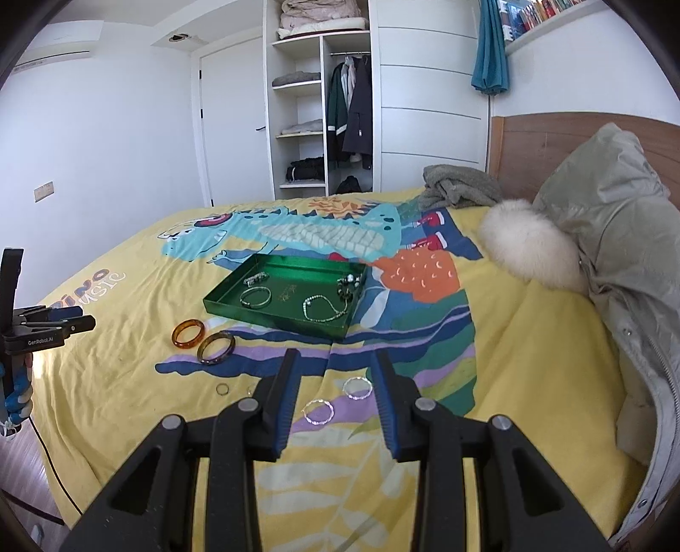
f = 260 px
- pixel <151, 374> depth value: 35.7 centimeters
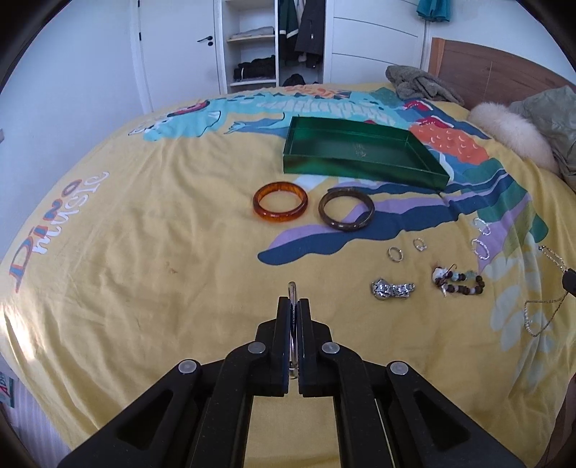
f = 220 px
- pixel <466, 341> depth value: 16.3 centimeters
